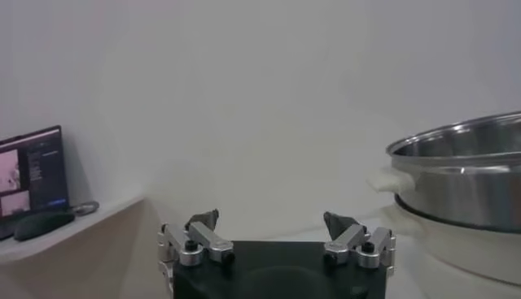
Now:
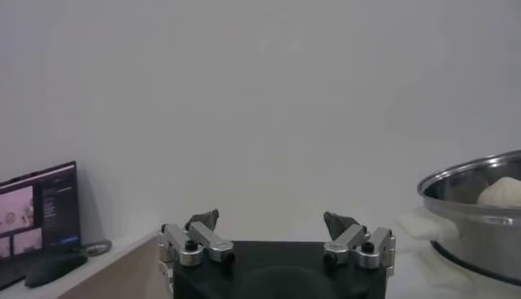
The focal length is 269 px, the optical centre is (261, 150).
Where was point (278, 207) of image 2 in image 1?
[261, 173]
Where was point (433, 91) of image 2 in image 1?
[414, 62]
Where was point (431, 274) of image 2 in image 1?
[391, 224]
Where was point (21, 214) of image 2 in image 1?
[7, 178]
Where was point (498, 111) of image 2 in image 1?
[474, 84]
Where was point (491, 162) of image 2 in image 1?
[456, 129]
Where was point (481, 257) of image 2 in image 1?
[432, 205]
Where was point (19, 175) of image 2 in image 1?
[3, 139]
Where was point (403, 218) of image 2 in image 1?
[370, 175]
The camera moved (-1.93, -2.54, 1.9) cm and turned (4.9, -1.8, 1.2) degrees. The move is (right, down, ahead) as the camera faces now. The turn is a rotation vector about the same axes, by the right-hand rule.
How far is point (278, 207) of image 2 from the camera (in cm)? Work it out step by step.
Match in image 1: (261, 173)
Lens distortion: small
Corrected for the turn = (261, 173) rotated by (-4.9, 1.8, -1.2) degrees = (270, 196)
Shift in y = 196 − 207 = -11 px
Pixels from centre = 196 − 150 = 46 px
Depth = (focal length × move down − pixels from centre × move ahead) ÷ shift = (269 × (-2.54) − 46 × 1.9) ÷ (-11) = (-683.26 − 87.4) ÷ (-11) = -770.66 ÷ (-11) = 70.1 cm
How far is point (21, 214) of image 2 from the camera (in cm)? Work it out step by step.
Match in image 1: (7, 178)
Lens distortion: small
Corrected for the turn = (7, 178) rotated by (-4.9, 1.8, -1.2) degrees = (20, 206)
Shift in y = 206 − 214 = -8 px, too small to triangulate
Depth ≈ 78.5 cm
